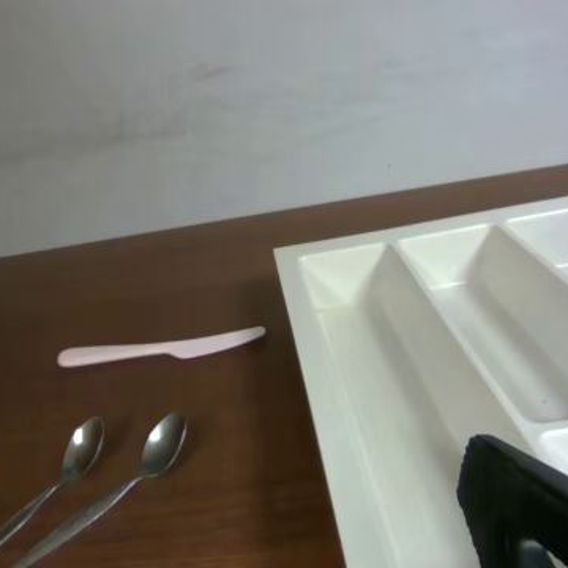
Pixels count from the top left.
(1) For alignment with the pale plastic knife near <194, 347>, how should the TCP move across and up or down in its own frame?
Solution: 2.2 centimetres left and 15.4 centimetres down
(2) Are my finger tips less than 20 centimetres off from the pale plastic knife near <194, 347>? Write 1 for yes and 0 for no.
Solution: 0
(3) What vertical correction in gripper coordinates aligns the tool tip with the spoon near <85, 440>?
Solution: 16.6 centimetres down
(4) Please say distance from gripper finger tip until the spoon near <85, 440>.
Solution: about 26.4 centimetres
